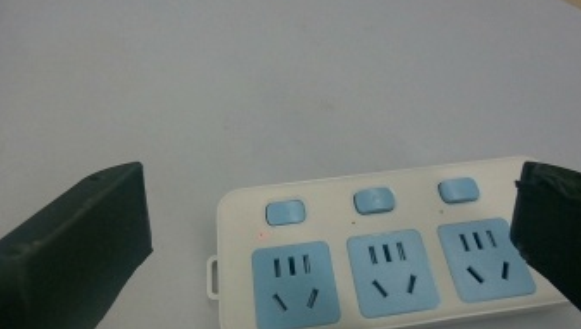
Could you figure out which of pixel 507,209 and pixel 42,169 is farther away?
Pixel 42,169

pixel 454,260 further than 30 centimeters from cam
Nope

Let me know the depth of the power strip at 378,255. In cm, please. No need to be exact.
Around 16 centimeters

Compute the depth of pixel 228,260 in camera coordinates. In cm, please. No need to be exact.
Around 17 centimeters

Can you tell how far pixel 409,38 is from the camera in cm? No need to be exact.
Around 27 centimeters

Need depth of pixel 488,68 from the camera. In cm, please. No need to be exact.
Around 26 centimeters

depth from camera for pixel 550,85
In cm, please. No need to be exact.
Around 25 centimeters

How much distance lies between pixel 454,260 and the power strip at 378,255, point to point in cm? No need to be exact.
Around 3 centimeters

